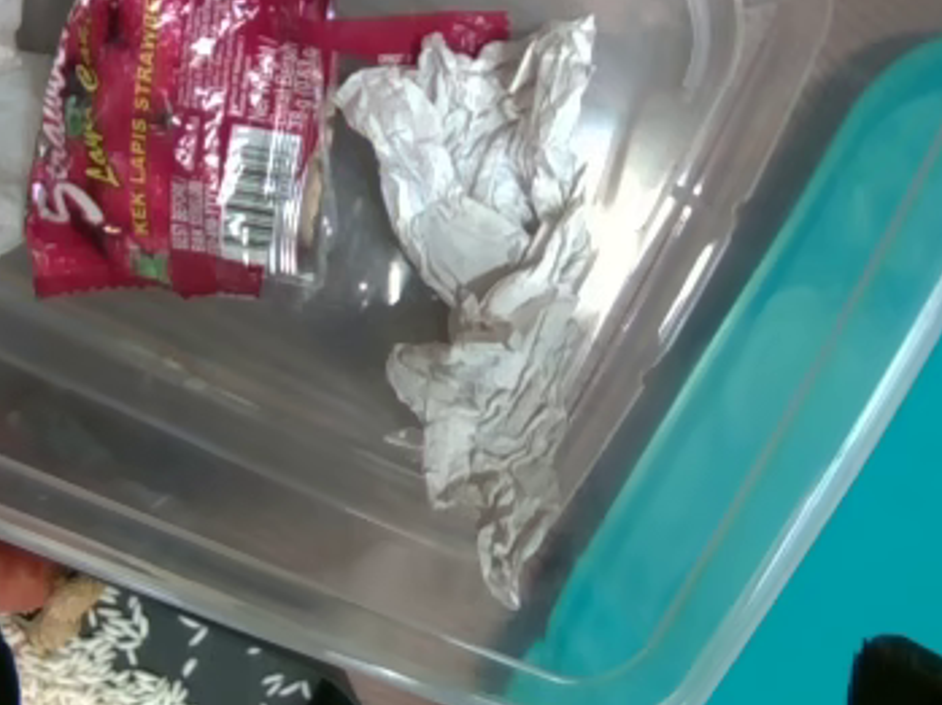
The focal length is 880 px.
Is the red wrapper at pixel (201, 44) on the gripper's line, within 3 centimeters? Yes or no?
no
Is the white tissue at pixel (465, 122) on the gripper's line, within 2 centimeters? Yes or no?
no
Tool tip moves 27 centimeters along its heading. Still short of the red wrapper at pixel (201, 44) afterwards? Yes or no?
no
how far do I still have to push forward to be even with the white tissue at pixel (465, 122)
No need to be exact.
About 0.14 meters, forward only.
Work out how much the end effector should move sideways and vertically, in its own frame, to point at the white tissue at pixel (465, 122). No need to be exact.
It's 0.01 meters right and 0.03 meters up.
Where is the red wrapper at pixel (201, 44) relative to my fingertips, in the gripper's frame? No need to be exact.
Shift 0.05 meters left, 0.05 meters up and 0.14 meters forward.
